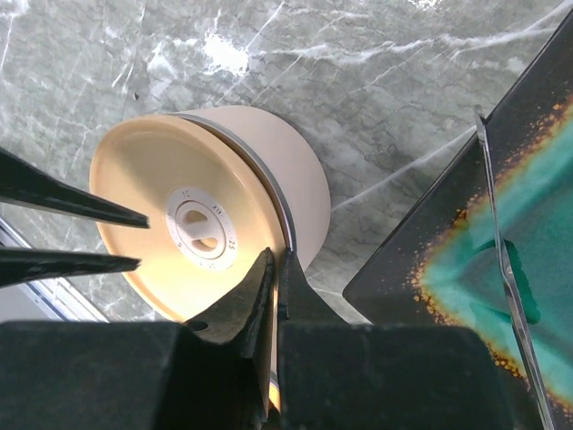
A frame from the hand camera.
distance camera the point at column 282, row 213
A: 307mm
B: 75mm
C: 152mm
C: 152mm
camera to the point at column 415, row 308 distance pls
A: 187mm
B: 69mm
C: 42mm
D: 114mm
A: 187mm
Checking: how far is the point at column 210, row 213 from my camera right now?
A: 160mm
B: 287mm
A: 160mm
